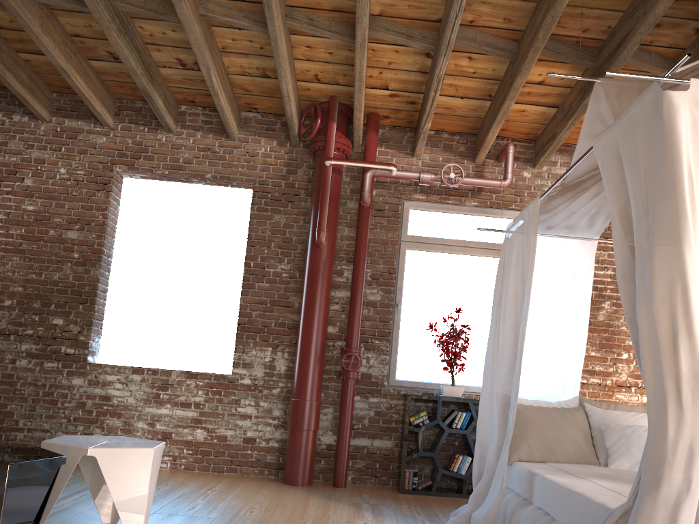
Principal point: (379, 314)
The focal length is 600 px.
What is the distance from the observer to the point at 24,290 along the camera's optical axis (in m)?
5.45

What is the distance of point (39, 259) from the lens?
5.49 metres

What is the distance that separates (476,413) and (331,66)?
326 centimetres

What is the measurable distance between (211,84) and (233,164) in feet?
3.28

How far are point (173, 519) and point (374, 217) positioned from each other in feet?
10.6

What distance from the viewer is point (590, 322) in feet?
18.6

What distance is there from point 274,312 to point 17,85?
9.46 feet

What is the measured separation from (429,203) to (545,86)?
1472 mm

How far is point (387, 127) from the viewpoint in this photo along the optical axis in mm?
5799

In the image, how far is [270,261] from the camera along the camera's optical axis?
18.3 ft

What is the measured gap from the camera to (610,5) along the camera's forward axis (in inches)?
155

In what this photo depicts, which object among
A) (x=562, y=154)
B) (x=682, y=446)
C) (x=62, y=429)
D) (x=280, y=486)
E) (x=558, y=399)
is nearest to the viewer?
(x=682, y=446)

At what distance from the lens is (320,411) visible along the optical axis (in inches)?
207

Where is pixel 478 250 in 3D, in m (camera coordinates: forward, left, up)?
(5.77, -0.94, 0.61)

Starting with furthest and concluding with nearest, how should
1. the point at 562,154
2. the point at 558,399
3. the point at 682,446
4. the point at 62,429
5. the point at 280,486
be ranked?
the point at 562,154, the point at 62,429, the point at 280,486, the point at 558,399, the point at 682,446

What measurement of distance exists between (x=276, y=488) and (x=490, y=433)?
6.09 ft

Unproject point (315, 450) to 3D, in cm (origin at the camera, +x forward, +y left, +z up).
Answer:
(523, 55, -119)

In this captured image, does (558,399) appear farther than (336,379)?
No

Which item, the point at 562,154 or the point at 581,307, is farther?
the point at 562,154

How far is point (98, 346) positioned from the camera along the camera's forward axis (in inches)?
221

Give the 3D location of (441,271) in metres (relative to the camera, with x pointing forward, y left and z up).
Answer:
(5.76, -0.60, 0.41)

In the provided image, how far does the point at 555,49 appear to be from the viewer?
14.1 feet
